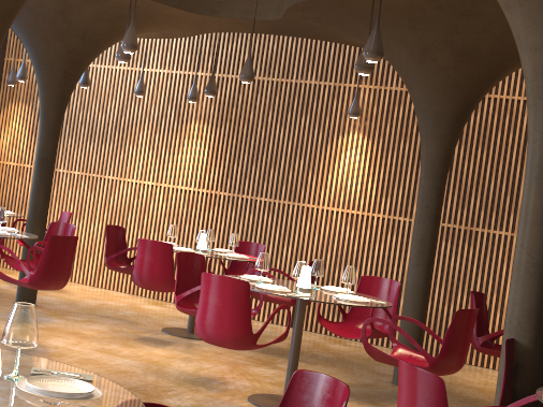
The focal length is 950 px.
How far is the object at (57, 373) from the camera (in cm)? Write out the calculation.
Endpoints: (30, 370), (94, 378)
Real size ≈ 26.1 cm
Size in the image = √((94 - 30)² + (378 - 370)²) = 64 px
Distance = focal length · real size / size in the image = 950 · 26.1 / 64 = 387.4 cm
